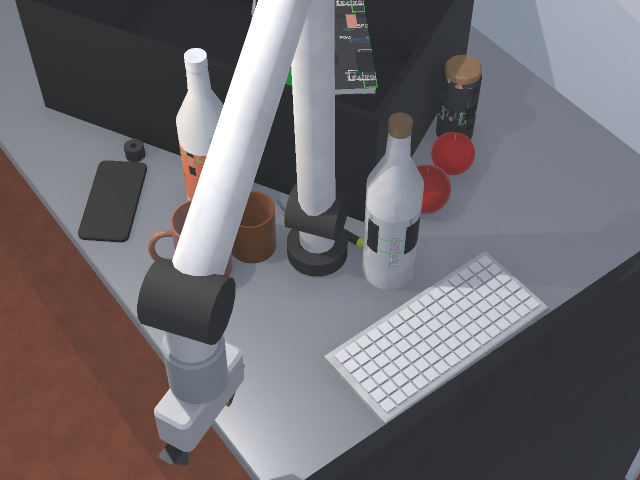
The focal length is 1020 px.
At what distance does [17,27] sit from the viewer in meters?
1.84

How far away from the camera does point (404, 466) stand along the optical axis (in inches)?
49.18

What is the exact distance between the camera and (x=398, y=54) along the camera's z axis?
70.50 inches

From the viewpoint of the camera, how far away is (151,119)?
63.14 inches

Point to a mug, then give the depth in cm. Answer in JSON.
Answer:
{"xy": [257, 237], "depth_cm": 145.6}

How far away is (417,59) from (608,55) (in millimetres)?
405

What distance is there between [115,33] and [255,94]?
0.57m

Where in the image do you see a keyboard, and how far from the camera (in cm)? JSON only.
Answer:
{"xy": [435, 336], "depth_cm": 139.9}

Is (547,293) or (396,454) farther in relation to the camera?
(547,293)

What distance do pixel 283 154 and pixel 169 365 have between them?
555mm

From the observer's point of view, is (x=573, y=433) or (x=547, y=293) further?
(x=573, y=433)

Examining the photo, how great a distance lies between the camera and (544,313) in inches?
56.73

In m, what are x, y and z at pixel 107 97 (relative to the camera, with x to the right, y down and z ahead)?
(-0.337, -0.226, 1.614)

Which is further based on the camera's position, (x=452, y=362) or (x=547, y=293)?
(x=547, y=293)

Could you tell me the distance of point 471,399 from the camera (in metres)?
1.24

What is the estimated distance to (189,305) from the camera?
0.95 metres

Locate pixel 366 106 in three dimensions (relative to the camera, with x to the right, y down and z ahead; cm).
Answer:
(7.8, -22.4, 170.7)

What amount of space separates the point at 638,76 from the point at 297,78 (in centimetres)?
70.2

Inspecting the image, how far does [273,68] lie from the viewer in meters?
1.01
